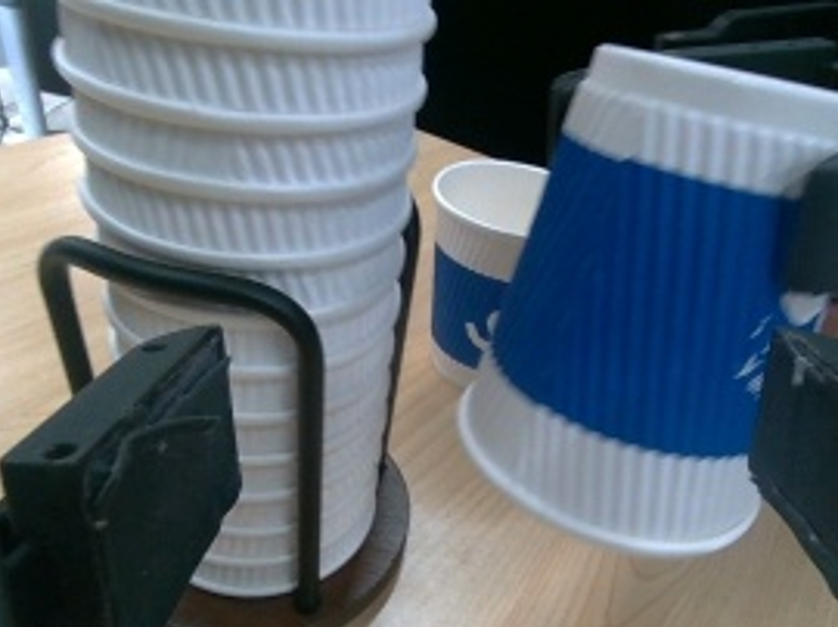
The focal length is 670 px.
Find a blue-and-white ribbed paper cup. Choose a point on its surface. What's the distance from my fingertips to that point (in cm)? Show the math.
Where the fingertips would meet: at (514, 411), depth ≈ 11.2 cm
Blue-and-white ribbed paper cup: at (609, 398), depth ≈ 13.2 cm
Ahead = object depth − fingertip depth = 13.2 − 11.2 = 2.0 cm
Right of the fingertips ≈ 2.1 cm
Down from the fingertips ≈ -0.1 cm
Total distance = √(ahead² + right² + down²) = √(2.0² + 2.1² + (-0.1)²) = 2.9 cm
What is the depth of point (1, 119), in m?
1.936
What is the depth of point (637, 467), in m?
0.135
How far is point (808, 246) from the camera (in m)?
0.114
